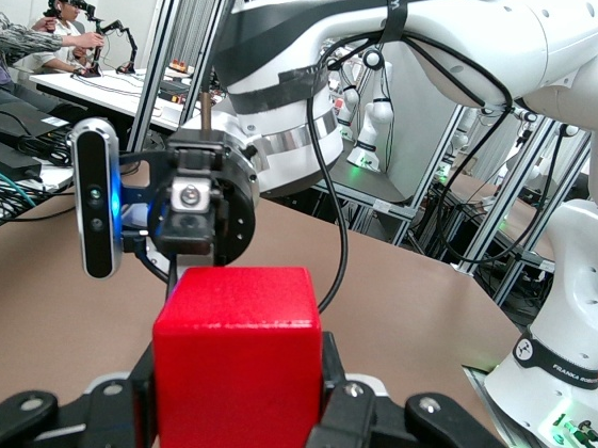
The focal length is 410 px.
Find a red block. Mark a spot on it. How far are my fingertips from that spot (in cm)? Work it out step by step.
Where the fingertips would meet: at (243, 353), depth: about 16.4 cm
Red block: at (237, 331), depth: about 11.7 cm
Forward = object depth - fingertip depth = 11.7 - 16.4 = -4.7 cm
Right of the fingertips: about 0.1 cm
Down from the fingertips: about -2.4 cm
Distance = sqrt(forward^2 + right^2 + down^2) = sqrt((-4.7)^2 + 0.1^2 + (-2.4)^2) = 5.3 cm
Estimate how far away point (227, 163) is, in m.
0.286
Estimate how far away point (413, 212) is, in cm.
220.2
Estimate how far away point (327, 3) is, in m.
0.367
